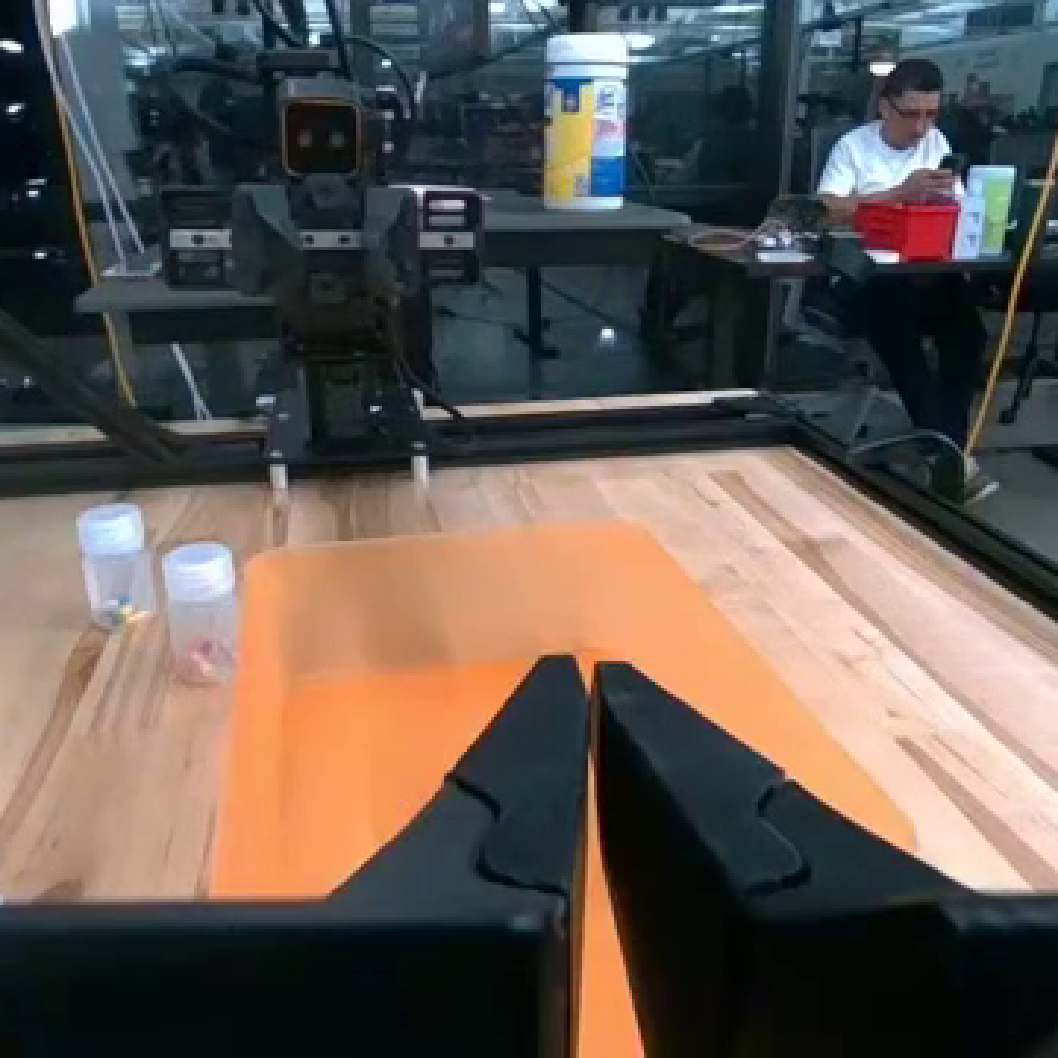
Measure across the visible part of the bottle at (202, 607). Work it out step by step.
Actual size: about 6.8 cm
Opposite edges: (196, 546), (211, 683)
Size in pixels = sqrt((211 - 196)^2 + (683 - 546)^2) = 138 px
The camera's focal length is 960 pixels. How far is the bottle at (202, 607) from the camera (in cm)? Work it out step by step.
Distance = focal length * actual size / size in pixels = 960 * 6.8 / 138 = 47.3 cm
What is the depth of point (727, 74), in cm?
324.8
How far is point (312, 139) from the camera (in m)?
0.535
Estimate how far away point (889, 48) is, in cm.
321.1
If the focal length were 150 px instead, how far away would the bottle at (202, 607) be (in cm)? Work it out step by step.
Distance = focal length * actual size / size in pixels = 150 * 6.8 / 138 = 7.4 cm
